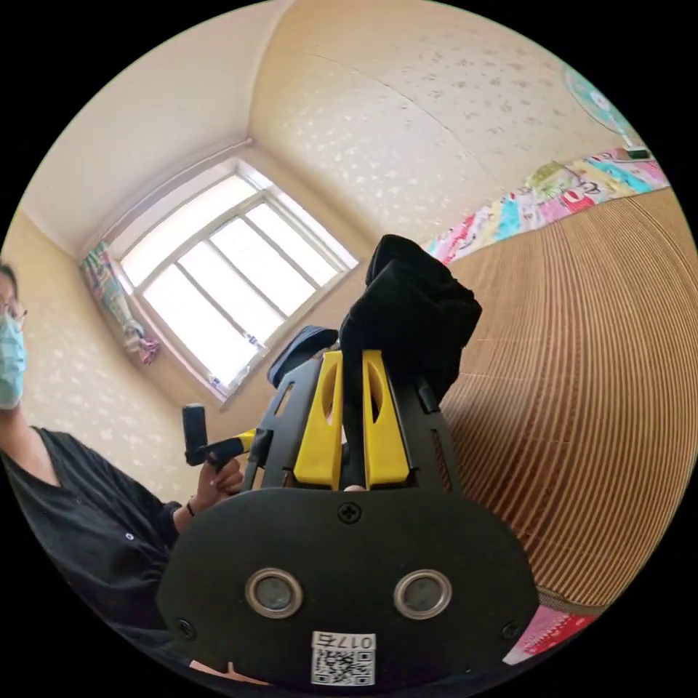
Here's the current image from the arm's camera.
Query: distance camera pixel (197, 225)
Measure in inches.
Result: About 61.5 in from the camera.
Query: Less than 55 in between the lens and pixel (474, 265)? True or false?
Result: True.
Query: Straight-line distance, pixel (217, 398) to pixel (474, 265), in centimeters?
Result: About 191.4 cm, straight-line.
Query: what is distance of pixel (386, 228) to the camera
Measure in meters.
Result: About 1.736 m.
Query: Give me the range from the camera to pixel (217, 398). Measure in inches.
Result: Its depth is about 58.7 in.
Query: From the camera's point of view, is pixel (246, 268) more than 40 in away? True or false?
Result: True.
